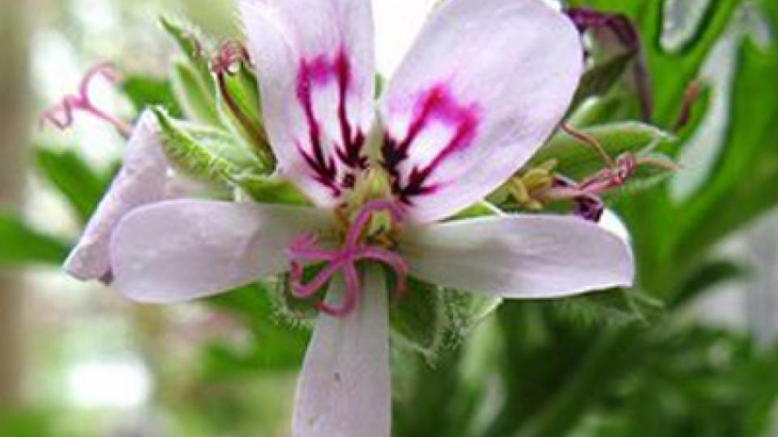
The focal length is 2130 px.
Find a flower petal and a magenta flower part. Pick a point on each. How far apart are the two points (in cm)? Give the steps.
Flower petal: pixel (519, 256), depth: about 12.8 cm
Magenta flower part: pixel (345, 260), depth: about 13.1 cm
Difference across the image: about 1.1 cm
Depth difference = 13.1 - 12.8 = 0.3 cm
Total distance = sqrt(difference across the image^2 + depth difference^2) = sqrt(1.1^2 + 0.3^2) = 1.1 cm
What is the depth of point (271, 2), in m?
0.126
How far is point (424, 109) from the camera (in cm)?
12.9
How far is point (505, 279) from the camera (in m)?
0.128
